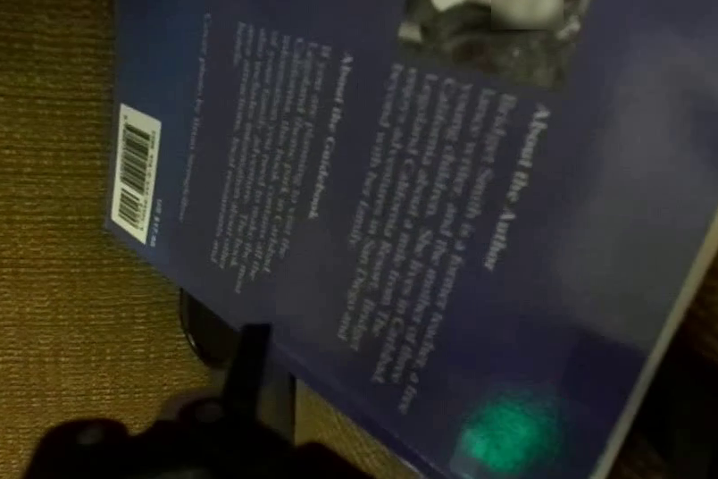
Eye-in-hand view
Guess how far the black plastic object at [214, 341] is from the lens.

12.5in

